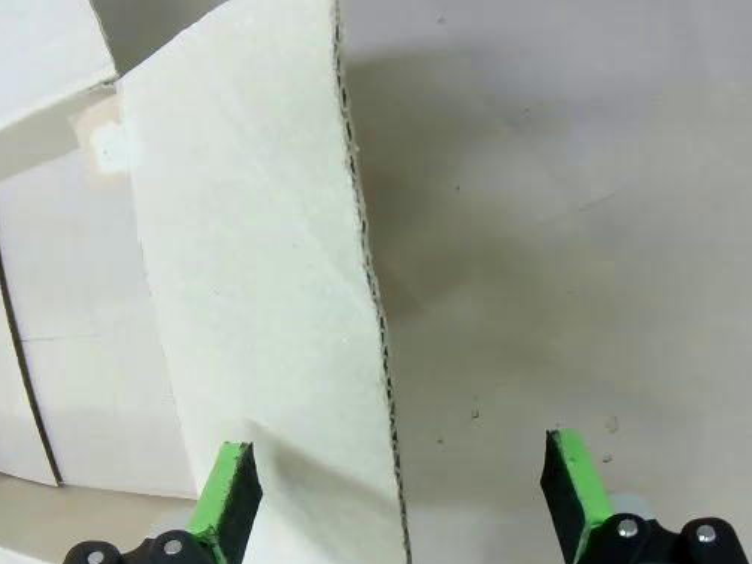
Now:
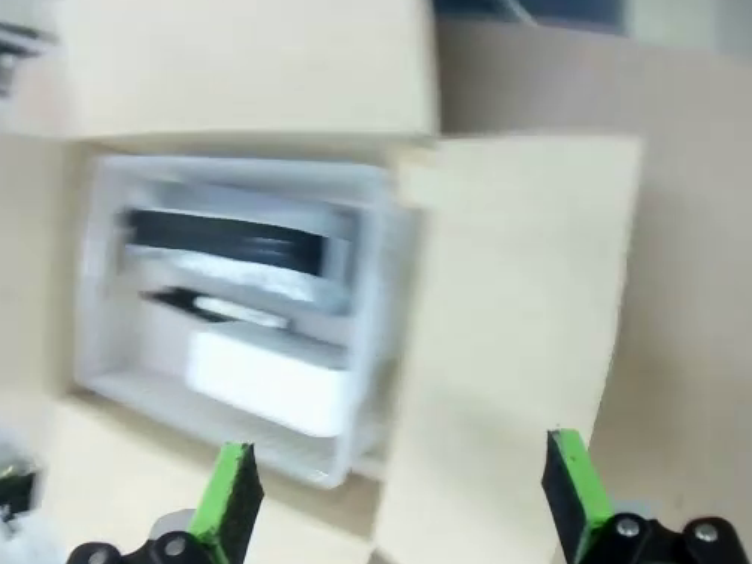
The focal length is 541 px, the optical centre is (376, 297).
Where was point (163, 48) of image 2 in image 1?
out of view
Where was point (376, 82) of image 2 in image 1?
[26, 40]
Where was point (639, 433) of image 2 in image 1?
[536, 360]
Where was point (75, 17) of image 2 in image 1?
out of view
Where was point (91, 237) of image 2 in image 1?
out of view
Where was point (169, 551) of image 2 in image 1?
on the gripper
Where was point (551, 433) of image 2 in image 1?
on the gripper
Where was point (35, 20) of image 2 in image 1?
out of view
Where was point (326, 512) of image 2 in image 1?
out of view
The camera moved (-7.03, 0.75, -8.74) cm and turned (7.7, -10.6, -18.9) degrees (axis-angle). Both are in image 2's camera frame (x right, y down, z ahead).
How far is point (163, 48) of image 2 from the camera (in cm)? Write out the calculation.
Same point in image 1: out of view, so can't triangulate
Depth ≈ 33.7 cm
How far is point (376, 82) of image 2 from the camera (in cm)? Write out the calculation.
Same point in image 1: (26, 40)
Lens distortion: too large to triangulate
Depth ≈ 29.1 cm
